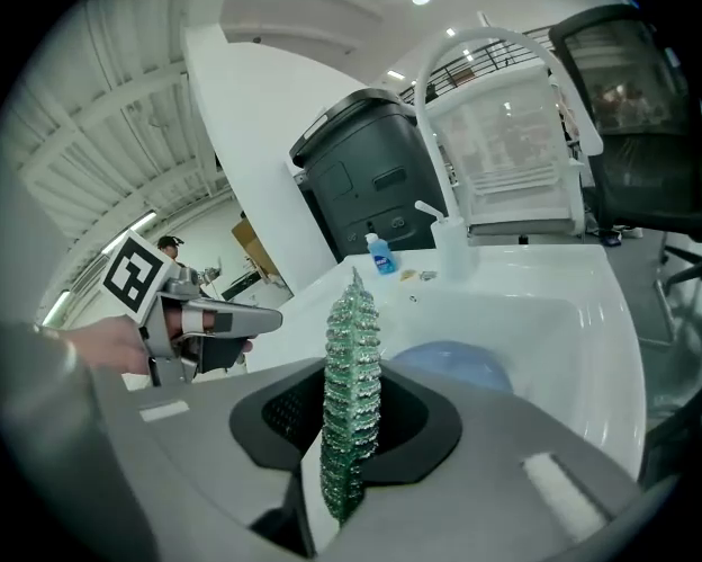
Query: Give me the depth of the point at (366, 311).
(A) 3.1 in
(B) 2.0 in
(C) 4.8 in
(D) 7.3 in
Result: A
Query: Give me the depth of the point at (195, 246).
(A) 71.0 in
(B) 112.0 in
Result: B
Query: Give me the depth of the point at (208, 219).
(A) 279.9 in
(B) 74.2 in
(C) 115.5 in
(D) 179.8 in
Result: C
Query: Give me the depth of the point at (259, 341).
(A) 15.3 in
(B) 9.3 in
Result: A
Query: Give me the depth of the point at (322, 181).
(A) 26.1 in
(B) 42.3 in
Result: A
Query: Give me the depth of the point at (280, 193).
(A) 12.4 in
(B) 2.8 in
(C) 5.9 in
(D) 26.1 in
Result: D
